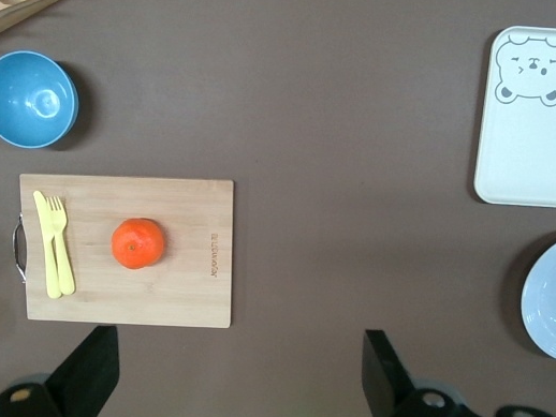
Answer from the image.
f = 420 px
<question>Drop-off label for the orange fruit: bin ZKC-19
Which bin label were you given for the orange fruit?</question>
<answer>Bin ZKC-19</answer>
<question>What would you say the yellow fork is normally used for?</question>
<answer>It is normally used for picking up food and eating it.</answer>
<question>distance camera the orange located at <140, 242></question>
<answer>59.2 centimeters</answer>
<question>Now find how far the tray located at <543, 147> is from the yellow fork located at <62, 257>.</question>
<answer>76.4 centimeters</answer>
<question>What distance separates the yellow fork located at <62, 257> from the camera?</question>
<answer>64.1 centimeters</answer>
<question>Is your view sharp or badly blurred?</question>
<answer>It's reasonably sharp.</answer>
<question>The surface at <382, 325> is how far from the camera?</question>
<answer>68.8 centimeters</answer>
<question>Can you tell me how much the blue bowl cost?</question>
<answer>No, I can't tell its price.</answer>
